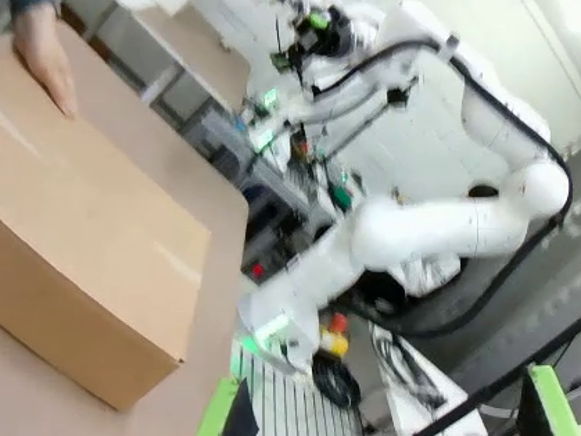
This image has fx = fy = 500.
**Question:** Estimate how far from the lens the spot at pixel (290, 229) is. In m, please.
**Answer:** 2.07

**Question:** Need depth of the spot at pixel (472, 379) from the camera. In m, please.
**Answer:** 2.69

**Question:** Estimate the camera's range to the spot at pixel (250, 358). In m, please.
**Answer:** 0.94

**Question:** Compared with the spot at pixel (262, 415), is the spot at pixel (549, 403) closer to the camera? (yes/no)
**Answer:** yes

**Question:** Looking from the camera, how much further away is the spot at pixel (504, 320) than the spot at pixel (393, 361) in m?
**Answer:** 1.63

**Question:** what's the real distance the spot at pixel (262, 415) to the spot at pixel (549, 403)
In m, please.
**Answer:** 0.82

